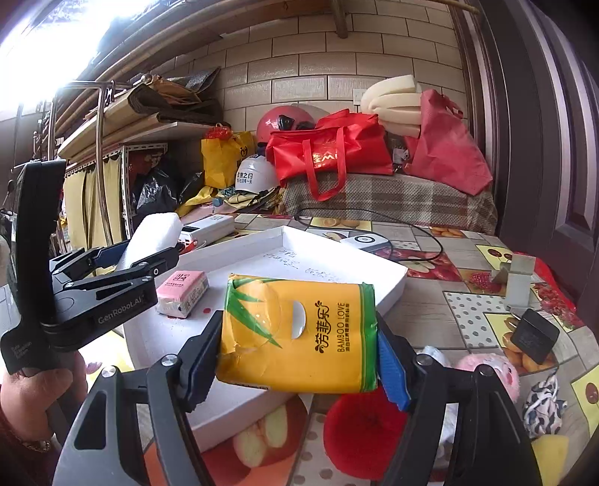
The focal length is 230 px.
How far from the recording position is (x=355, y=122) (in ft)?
2.051

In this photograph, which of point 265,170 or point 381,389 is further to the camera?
point 265,170

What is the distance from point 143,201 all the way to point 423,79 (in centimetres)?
138.2

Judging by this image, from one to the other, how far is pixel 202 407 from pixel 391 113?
856 mm

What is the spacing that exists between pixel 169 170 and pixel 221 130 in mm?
339

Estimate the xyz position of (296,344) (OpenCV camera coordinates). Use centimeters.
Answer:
(0.0, 3.6, 8.7)

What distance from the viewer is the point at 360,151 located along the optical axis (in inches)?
23.98

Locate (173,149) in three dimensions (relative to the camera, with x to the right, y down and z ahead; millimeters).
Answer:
(-677, -575, 1048)

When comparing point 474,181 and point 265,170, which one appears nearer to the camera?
point 474,181

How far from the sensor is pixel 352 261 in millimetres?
324

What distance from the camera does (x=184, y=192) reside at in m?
0.875

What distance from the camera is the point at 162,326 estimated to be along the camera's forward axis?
0.221 meters

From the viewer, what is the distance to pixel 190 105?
2.645 feet

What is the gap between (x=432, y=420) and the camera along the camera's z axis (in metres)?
0.042

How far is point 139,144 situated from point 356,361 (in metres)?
1.201

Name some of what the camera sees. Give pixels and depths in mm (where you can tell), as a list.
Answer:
- tabletop [468,310]: 242 mm
- pink plush toy [507,372]
- pink wrapped tissue packet [182,294]: 238 mm
- red fuzzy plush ball [359,437]: 93 mm
- yellow tissue pack [300,332]: 89 mm

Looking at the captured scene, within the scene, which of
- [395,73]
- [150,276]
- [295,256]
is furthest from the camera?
[395,73]

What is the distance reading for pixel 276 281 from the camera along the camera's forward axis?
10.2cm
